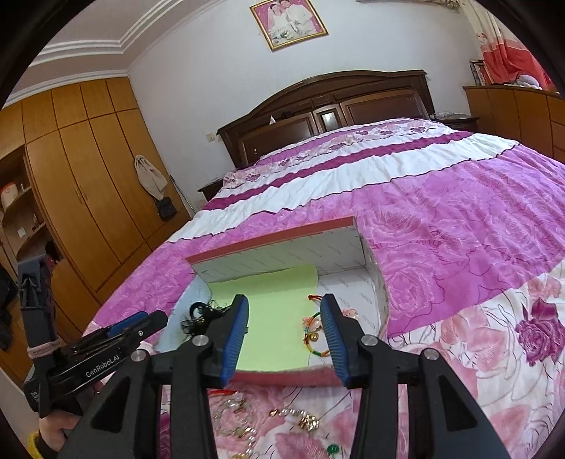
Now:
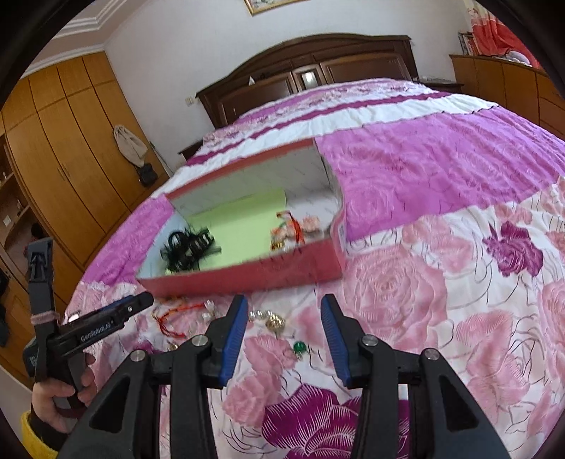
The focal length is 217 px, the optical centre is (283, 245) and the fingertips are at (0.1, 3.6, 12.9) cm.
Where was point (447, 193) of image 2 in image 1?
[486, 276]
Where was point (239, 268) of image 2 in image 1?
[274, 374]
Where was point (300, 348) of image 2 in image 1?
[333, 451]
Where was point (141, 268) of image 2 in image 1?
[160, 338]
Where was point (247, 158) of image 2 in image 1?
[278, 232]
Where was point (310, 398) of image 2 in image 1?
out of view
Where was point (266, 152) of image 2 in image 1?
[299, 227]
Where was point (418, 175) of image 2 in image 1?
[456, 252]
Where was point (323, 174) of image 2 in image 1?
[360, 254]
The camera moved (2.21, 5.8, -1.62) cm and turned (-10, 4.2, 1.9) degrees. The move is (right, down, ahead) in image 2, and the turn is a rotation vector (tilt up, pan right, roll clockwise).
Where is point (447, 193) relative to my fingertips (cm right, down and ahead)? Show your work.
Same point in image 1: (486, 276)
Lens distortion: too large to triangulate
Depth by eye ≈ 19.4 cm
Right of the camera ≈ 19.2 cm
Down from the camera ≈ -6.0 cm
From the fingertips = (right, down, depth) − fingertips = (19.2, -6.0, 19.4) − (0.1, 3.6, 12.9) = (19.1, -9.6, 6.5) cm
Would closing now pinch that exact spot? no
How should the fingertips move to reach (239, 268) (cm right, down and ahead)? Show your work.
Same point in image 1: (274, 374)
Lens distortion: too large to triangulate
Depth by eye ≈ 18.5 cm
Right of the camera = (x − centre x) × depth ÷ focal length = (239 − 283) × 18.5 ÷ 217 = -3.8 cm
Down from the camera = (y − centre y) × depth ÷ focal length = (268 − 245) × 18.5 ÷ 217 = 2.0 cm
From the fingertips = (right, down, depth) − fingertips = (-3.8, 2.0, 18.5) − (0.1, 3.6, 12.9) = (-3.9, -1.6, 5.6) cm
Would closing now pinch that exact spot? no
